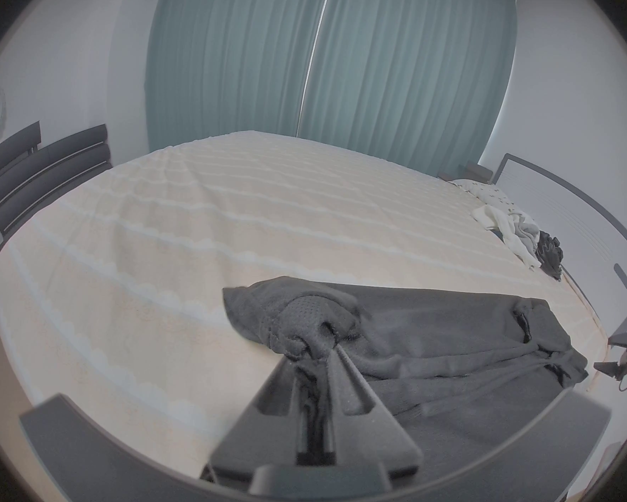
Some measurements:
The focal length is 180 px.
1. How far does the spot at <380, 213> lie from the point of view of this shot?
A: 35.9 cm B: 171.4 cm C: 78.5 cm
A
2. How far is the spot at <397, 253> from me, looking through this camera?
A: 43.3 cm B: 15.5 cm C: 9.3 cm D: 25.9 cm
D
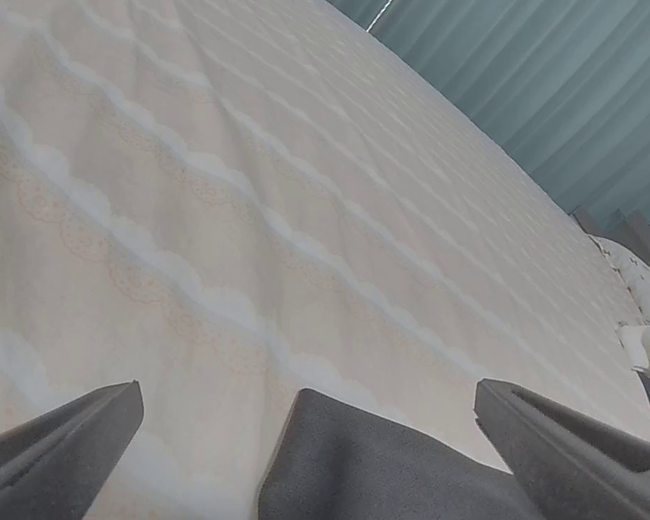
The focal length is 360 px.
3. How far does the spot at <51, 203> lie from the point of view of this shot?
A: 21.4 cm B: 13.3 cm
B
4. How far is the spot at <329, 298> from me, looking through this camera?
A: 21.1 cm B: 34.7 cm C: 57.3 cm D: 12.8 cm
A
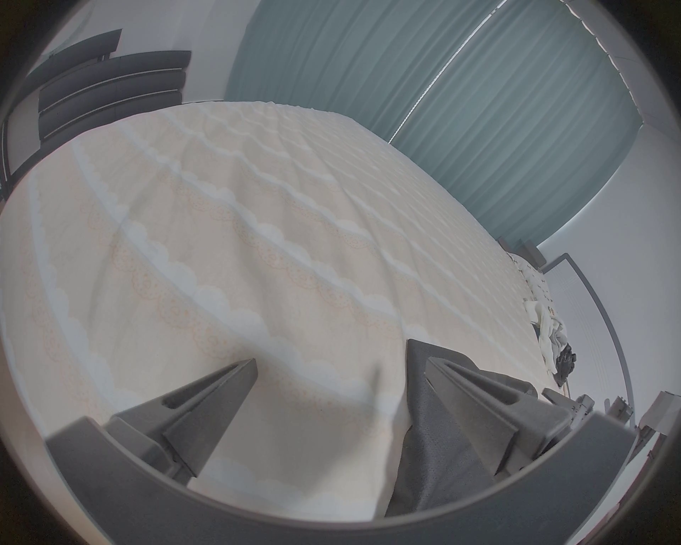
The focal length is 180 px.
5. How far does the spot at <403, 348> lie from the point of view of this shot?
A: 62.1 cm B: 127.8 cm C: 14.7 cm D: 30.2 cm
C
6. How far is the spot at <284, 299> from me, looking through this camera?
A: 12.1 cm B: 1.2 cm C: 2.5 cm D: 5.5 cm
A
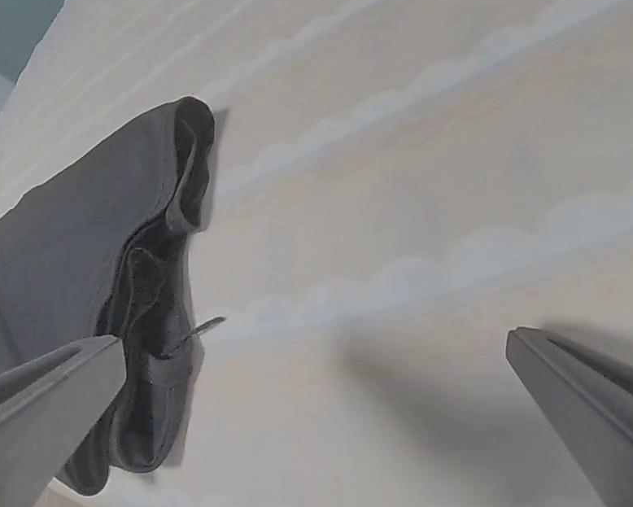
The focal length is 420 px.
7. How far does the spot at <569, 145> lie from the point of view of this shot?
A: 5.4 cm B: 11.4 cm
B
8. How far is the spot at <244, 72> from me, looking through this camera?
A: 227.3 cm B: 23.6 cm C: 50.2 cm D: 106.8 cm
B
